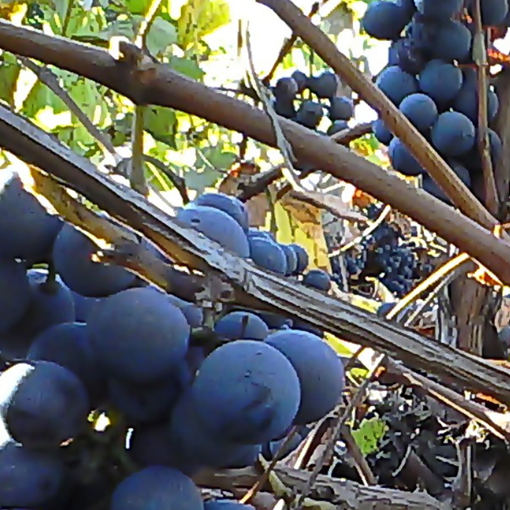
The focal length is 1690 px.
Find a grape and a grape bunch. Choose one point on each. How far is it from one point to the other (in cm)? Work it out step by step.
Grape: pixel (246, 392), depth ≈ 24.9 cm
Grape bunch: pixel (115, 473), depth ≈ 27.1 cm
Difference in the image plane ≈ 2.5 cm
Depth difference = 27.1 − 24.9 = 2.2 cm
Total distance = √(difference in the image plane² + depth difference²) = √(2.5² + 2.2²) = 3.3 cm
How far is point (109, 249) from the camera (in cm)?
24.9
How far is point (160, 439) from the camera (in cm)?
26.4
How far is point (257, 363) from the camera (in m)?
0.250
